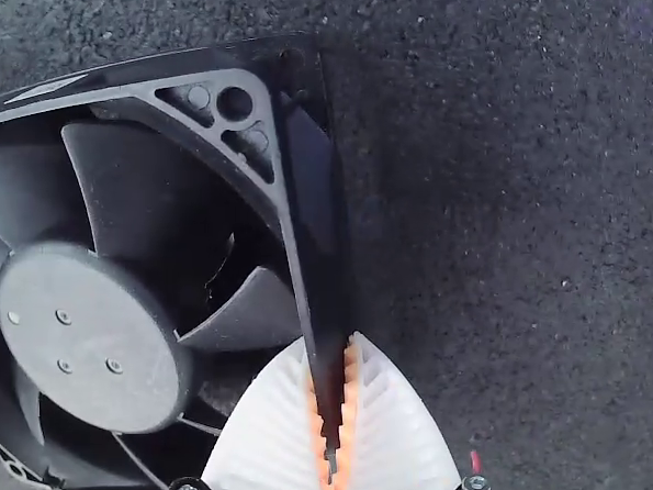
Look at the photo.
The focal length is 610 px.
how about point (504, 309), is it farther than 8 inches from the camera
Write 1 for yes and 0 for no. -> 0
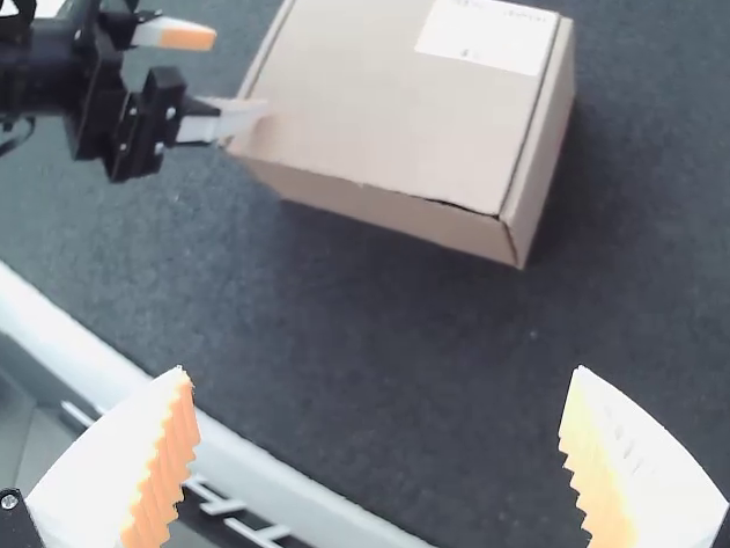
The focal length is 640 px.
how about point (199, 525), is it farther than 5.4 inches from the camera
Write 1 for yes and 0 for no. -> 1
